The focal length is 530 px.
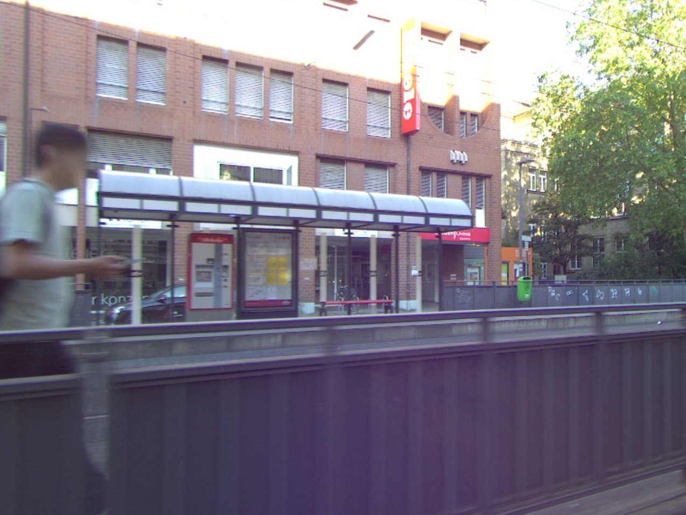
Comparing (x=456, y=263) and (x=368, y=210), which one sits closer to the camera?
(x=368, y=210)

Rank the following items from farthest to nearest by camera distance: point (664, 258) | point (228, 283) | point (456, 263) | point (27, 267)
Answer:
point (664, 258)
point (456, 263)
point (228, 283)
point (27, 267)

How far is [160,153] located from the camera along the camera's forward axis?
69.1 feet

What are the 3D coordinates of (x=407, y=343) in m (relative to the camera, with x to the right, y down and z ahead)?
(1.32, 1.68, 10.70)

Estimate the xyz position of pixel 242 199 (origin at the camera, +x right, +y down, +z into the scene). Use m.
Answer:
(-2.01, -1.13, 11.12)

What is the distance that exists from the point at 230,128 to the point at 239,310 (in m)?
11.1

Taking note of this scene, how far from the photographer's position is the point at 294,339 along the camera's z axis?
10764 millimetres

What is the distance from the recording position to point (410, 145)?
2494cm

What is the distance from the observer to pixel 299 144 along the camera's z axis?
74.7 feet

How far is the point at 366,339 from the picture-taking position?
1120 cm

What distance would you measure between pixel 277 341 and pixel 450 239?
19723 mm

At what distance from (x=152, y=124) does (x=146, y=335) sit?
1285 centimetres

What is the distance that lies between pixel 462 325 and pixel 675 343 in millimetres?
9770

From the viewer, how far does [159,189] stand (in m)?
10.6

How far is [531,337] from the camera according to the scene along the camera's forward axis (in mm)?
11120

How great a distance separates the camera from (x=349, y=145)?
23685 millimetres

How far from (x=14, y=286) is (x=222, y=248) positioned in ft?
31.7

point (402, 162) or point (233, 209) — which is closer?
point (233, 209)

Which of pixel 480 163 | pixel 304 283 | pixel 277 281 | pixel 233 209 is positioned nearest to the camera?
pixel 233 209

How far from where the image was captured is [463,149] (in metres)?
26.2

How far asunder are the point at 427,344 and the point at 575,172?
21735 millimetres

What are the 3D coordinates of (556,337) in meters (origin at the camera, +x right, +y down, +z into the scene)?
(4.59, 1.66, 10.99)

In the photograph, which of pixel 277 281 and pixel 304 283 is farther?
pixel 304 283
